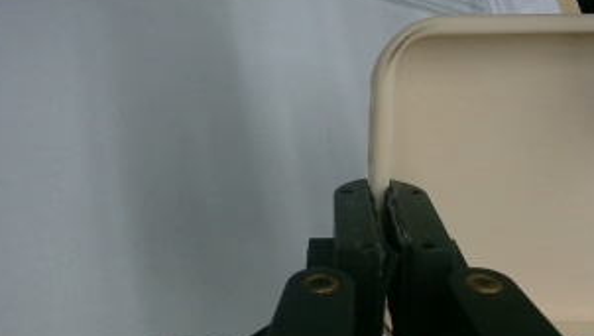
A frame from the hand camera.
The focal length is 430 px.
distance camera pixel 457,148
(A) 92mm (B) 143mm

A

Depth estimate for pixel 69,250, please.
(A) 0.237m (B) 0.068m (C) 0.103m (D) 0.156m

D

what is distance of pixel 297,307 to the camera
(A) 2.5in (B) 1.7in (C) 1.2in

A

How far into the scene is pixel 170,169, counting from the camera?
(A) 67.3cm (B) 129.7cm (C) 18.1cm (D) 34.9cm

C

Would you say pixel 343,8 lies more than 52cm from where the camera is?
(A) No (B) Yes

A

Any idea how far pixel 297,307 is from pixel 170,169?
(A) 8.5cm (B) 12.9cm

B

